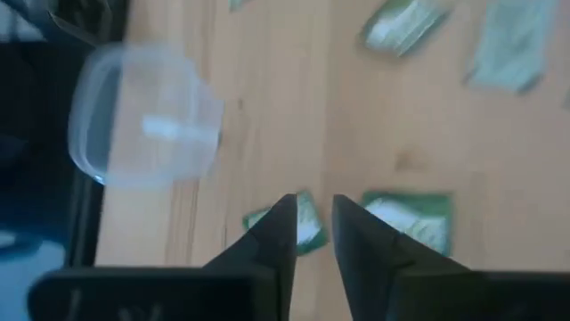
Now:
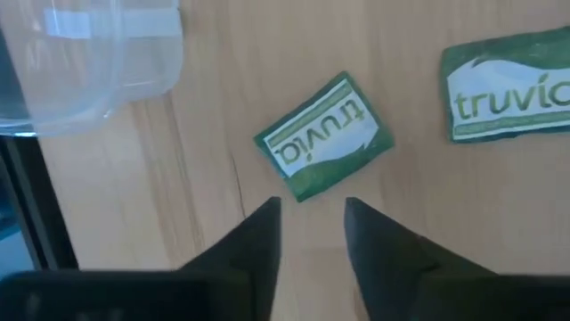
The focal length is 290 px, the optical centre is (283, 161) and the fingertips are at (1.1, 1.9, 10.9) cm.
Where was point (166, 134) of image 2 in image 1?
[188, 206]
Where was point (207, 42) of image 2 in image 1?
[230, 153]
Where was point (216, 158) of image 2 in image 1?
[215, 226]
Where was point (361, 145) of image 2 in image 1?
[308, 237]
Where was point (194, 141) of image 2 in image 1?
[204, 213]
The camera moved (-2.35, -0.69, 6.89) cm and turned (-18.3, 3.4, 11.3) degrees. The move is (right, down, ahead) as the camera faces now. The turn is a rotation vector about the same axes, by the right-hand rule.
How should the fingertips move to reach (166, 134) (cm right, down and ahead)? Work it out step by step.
Same point in image 1: (188, 206)
Lens distortion: small
Without the rotation = (188, 206) rotated by (18.3, -3.4, -11.3) degrees = (171, 133)
Shift in x = 171 - 166 = 5 px, too small to triangulate
Estimated depth: about 14.2 cm
Right of the camera = (x - centre x) * depth / focal length = (166 - 283) * 14.2 / 290 = -5.7 cm
Down from the camera = (y - centre y) * depth / focal length = (134 - 161) * 14.2 / 290 = -1.3 cm
From the fingertips = (right, down, depth) - fingertips = (-5.7, -1.3, 14.2) - (1.1, 1.9, 10.9) = (-6.8, -3.2, 3.3) cm
Would the fingertips close on that exact spot? no
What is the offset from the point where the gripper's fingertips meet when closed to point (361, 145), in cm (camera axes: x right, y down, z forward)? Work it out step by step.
Same point in image 1: (308, 237)
Lens distortion: small
Without the rotation = (308, 237) rotated by (18.3, -3.4, -11.3) degrees = (295, 139)
Shift in x = 295 - 361 = -66 px
Pixels from centre = 295 - 283 = 12 px
Depth = (focal length * move right - pixels from centre * move ahead) / shift = (290 * (-2.35) - 12 * 6.89) / (-66) = (-681.5 - 82.68) / (-66) = -764.18 / (-66) = 11.6 cm
Right of the camera = (x - centre x) * depth / focal length = (361 - 283) * 11.6 / 290 = 3.1 cm
Down from the camera = (y - centre y) * depth / focal length = (145 - 161) * 11.6 / 290 = -0.6 cm
From the fingertips = (right, down, depth) - fingertips = (3.1, -0.6, 11.6) - (1.1, 1.9, 10.9) = (2.0, -2.5, 0.7) cm
Would the fingertips close on that exact spot? no
